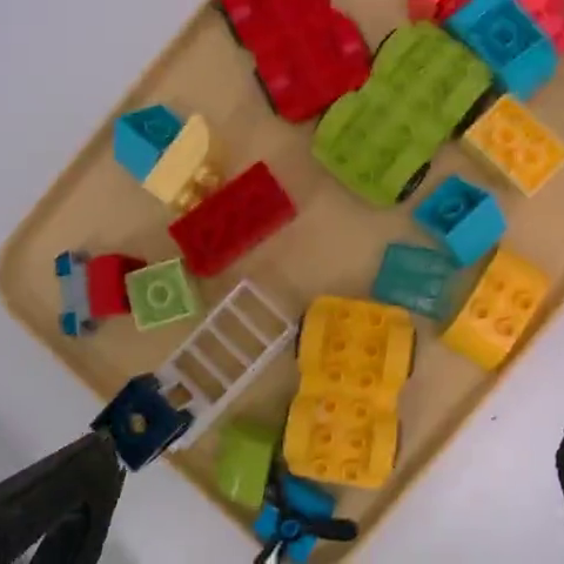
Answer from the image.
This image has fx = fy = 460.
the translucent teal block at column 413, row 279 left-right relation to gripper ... right
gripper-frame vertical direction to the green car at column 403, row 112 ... up
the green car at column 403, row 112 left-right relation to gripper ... right
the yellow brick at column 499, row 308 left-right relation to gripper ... right
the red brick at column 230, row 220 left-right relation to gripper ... left
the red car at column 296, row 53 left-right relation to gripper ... left
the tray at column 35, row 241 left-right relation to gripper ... left
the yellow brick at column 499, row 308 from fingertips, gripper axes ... right 84 mm, down 43 mm, forward 139 mm
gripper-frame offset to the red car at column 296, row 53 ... left 23 mm, up 77 mm, forward 211 mm
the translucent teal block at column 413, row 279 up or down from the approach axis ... down
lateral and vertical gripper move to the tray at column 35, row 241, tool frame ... left 189 mm, down 27 mm
